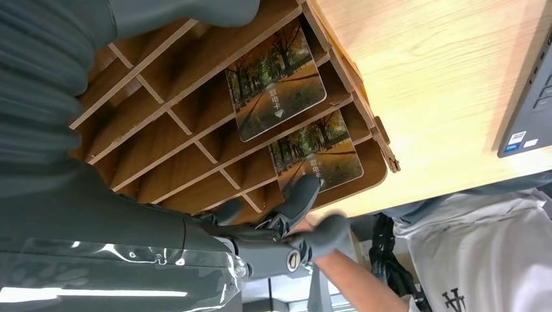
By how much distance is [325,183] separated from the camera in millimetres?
150

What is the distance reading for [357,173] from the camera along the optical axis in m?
0.143

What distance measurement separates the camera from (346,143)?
0.149 m

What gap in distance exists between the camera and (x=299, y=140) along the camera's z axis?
0.530 ft

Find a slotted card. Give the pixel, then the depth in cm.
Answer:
[317,159], 15.4 cm

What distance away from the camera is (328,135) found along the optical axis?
6.06 inches

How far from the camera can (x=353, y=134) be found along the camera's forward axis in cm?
15.1

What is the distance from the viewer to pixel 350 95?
135 mm

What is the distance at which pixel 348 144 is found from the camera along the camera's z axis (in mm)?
148
